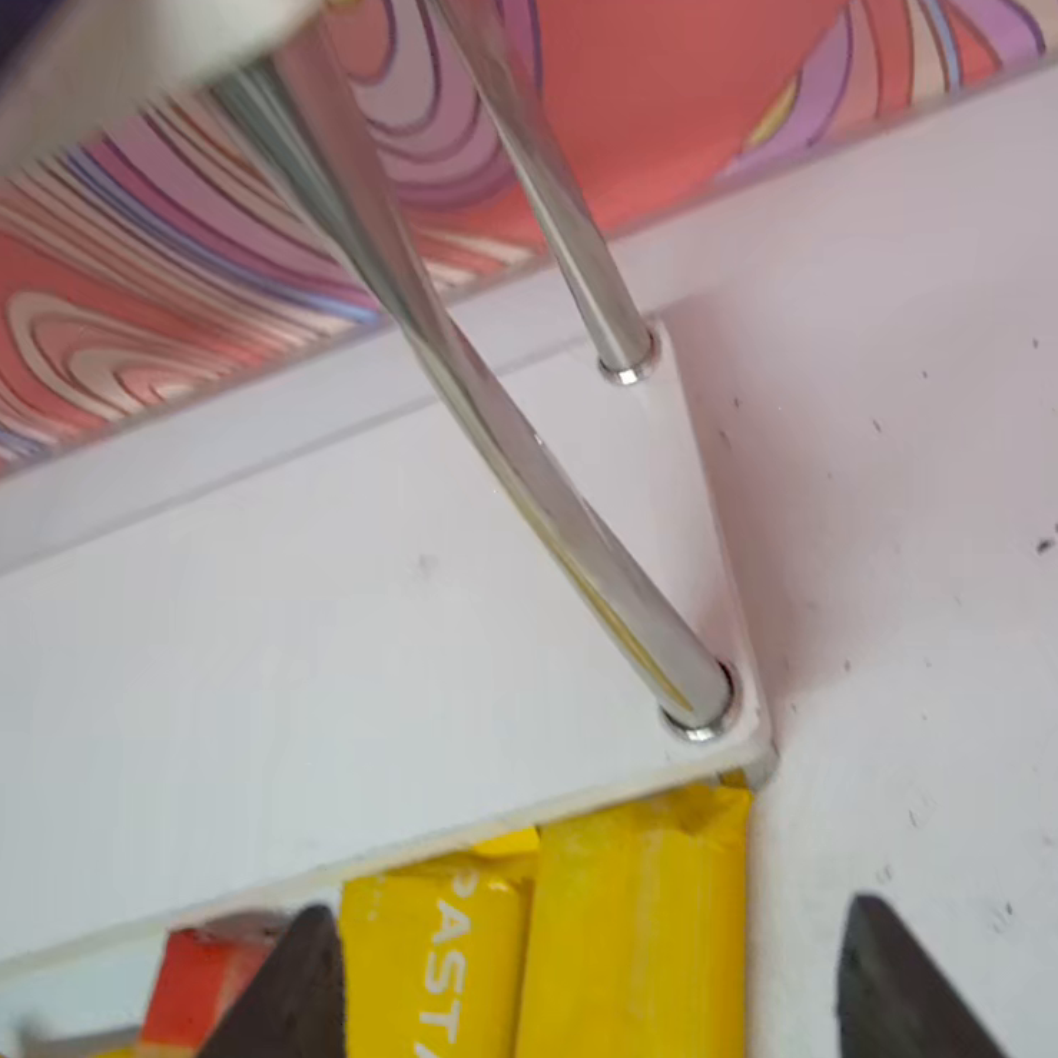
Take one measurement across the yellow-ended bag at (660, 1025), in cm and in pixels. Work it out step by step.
Actual size ≈ 8.1 cm
Edge pixels: (520, 1023), (744, 1027)
Size in the image = √((744 - 520)² + (1027 - 1023)²) = 224 px
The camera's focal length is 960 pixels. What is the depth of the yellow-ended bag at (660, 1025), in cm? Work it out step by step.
Distance from the camera = focal length · actual size / size in the image = 960 · 8.1 / 224 = 34.7 cm
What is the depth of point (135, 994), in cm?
44.1
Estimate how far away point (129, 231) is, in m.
0.616
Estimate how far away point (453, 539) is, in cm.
42.9
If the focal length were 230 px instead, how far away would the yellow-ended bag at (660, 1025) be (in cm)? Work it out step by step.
Distance from the camera = focal length · actual size / size in the image = 230 · 8.1 / 224 = 8.3 cm
